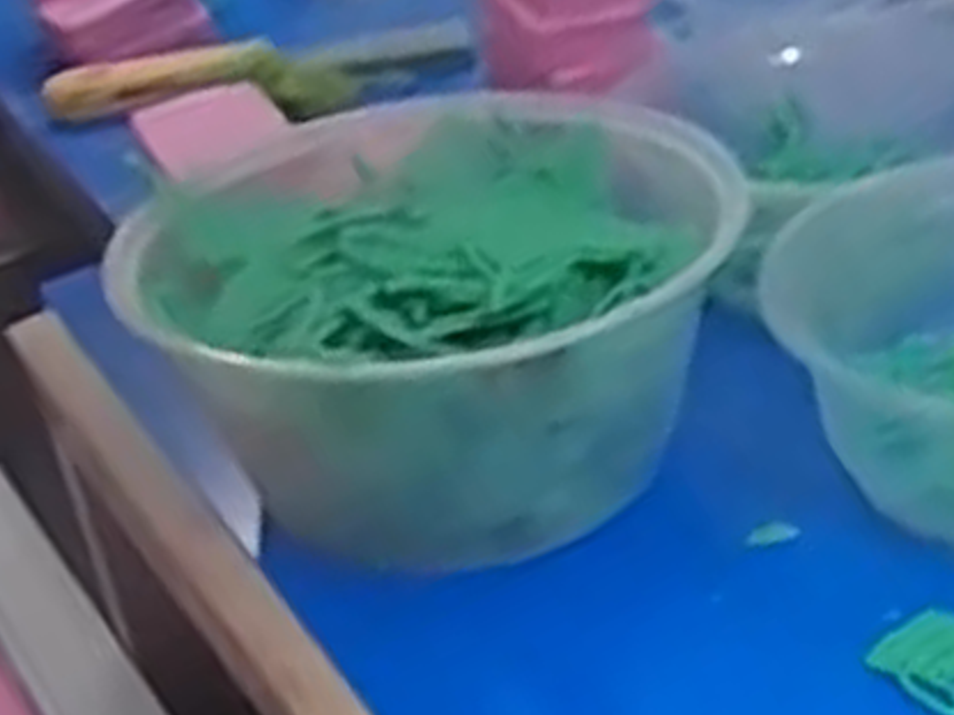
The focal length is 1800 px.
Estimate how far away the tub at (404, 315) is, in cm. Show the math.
Edges: (104, 259), (728, 259)
Physical size ≈ 17.3 cm
Apparent size = 728 − 104 = 624 px
Distance = focal length × physical size ÷ apparent size = 1800 × 17.3 ÷ 624 = 49.9 cm
